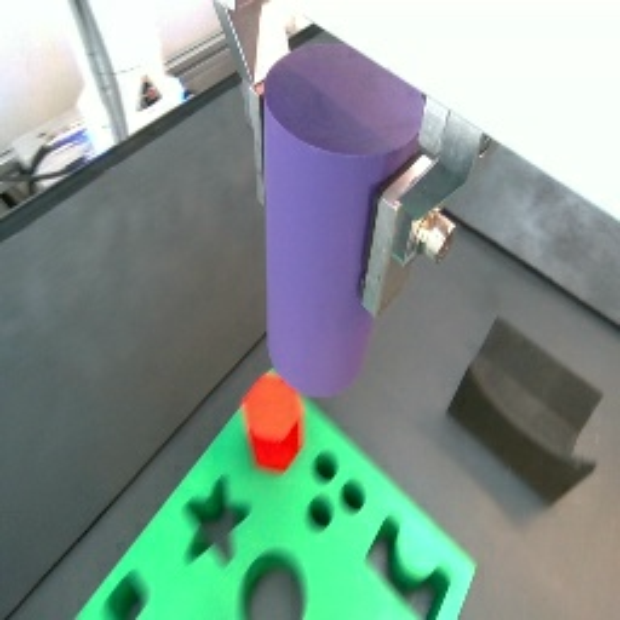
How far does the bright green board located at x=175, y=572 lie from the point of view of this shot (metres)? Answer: ~0.308 m.
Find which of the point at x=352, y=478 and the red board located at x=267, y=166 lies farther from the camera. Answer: Not in this picture.
